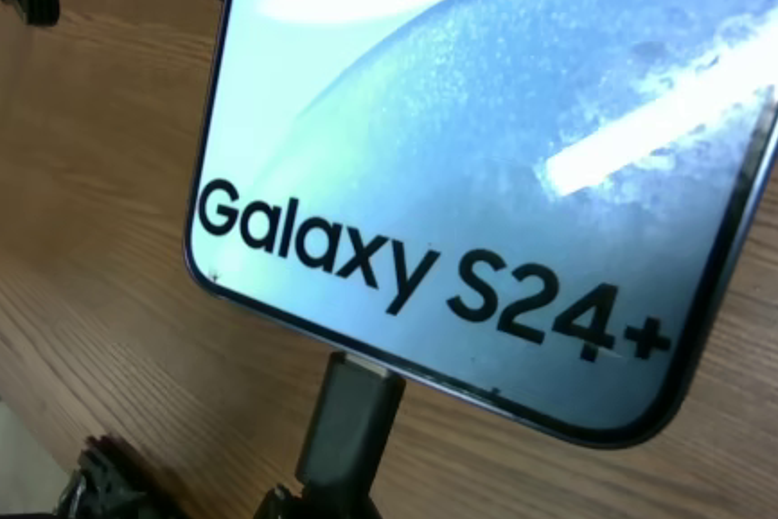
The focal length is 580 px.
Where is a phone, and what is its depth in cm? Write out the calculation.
Location: (489, 146)
Edges: (221, 31), (747, 230)
Apparent span = √((747 − 221)² + (230 − 31)²) = 562 px
Actual span ≈ 7.3 cm
Distance from the camera = focal length × actual span / apparent span = 580 × 7.3 / 562 = 7.5 cm
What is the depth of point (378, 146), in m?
0.077
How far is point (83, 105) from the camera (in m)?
0.621
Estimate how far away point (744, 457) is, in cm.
26.6
